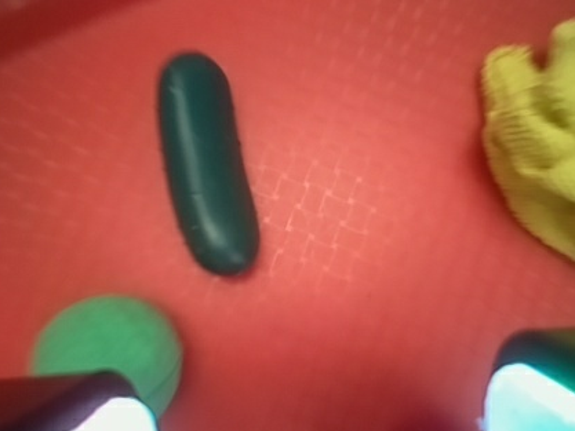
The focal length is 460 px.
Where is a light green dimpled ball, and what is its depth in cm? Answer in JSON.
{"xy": [117, 333], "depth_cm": 12.0}
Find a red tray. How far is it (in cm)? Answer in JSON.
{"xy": [350, 18], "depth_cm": 16.2}
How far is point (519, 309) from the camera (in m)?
0.16
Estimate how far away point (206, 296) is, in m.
0.15
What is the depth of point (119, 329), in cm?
12.0
